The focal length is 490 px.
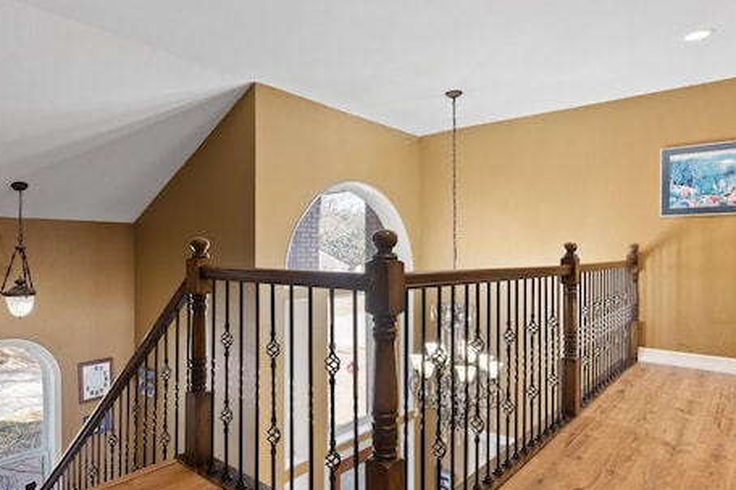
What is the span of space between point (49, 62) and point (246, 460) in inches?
129

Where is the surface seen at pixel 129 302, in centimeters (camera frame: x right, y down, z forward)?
(-270, 65, 536)

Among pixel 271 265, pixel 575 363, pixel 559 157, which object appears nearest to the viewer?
pixel 575 363

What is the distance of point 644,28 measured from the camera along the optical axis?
3.31m

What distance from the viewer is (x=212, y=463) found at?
7.27 feet

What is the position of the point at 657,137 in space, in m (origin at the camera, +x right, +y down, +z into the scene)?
(2.50, -0.92, 4.48)

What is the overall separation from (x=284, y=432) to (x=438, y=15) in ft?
11.6

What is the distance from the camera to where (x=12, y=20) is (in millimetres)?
2717

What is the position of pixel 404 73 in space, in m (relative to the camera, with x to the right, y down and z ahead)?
(0.27, -1.35, 3.94)

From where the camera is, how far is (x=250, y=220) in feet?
12.8

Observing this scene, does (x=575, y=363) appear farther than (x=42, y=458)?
No

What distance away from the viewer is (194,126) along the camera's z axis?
4.20 meters

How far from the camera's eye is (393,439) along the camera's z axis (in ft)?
5.03

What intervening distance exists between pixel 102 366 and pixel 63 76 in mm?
3191

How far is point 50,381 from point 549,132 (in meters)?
5.61

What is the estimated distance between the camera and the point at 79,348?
4.89 metres

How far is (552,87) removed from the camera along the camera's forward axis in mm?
4341

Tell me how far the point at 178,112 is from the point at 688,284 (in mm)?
4487

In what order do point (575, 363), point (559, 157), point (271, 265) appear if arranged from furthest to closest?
point (559, 157) > point (271, 265) > point (575, 363)

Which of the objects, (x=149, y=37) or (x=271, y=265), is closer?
(x=149, y=37)

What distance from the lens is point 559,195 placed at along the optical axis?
498 centimetres

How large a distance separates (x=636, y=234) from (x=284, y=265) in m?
3.13
